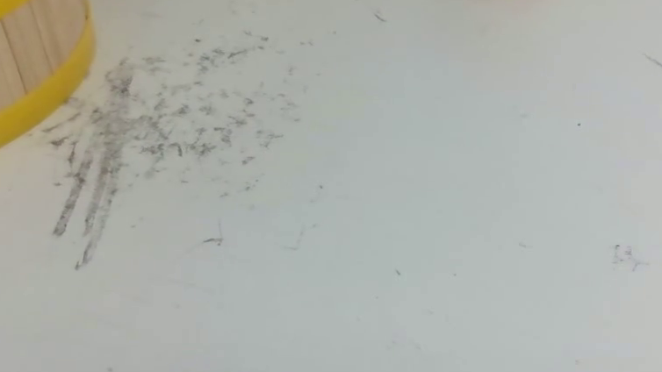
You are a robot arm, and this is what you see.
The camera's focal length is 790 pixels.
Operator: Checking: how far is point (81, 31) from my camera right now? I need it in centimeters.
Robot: 42 cm
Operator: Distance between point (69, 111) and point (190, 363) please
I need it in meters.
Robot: 0.17 m
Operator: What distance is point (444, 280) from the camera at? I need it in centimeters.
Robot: 30 cm
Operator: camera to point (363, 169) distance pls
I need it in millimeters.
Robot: 355 mm
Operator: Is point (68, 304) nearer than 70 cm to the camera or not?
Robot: yes
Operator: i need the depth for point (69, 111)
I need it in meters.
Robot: 0.40 m
